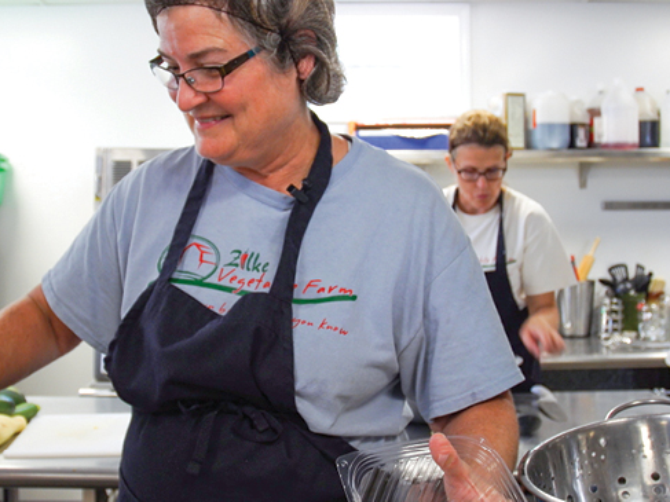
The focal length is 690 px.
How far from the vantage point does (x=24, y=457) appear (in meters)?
1.57

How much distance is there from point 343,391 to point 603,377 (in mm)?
2449

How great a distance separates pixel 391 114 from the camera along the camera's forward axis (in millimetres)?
3644

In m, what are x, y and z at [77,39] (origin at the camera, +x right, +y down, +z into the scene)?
(-1.33, -1.10, 3.48)

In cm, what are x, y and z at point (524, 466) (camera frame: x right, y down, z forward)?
(24, 27, 88)

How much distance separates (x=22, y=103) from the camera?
349 cm

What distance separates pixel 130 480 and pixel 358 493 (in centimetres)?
40

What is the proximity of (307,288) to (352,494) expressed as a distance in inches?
11.2

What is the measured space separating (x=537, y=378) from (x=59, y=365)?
2415 mm

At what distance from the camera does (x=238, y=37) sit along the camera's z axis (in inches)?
37.0

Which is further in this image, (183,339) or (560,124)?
(560,124)

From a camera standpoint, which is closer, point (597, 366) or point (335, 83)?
point (335, 83)

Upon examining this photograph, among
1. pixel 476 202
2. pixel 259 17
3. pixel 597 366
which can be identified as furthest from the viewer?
pixel 597 366

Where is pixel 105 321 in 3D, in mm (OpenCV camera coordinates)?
(-375, 115, 1102)

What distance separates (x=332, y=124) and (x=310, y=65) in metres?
2.59

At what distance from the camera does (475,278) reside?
99cm

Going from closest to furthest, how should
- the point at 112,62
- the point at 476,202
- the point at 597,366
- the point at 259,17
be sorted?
the point at 259,17
the point at 476,202
the point at 597,366
the point at 112,62

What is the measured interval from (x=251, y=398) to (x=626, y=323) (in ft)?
9.65

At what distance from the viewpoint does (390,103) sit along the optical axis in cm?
364

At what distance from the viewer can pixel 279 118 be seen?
998 mm

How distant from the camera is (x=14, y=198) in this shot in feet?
11.4

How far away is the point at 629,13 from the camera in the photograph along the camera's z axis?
369cm

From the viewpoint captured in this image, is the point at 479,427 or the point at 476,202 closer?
the point at 479,427
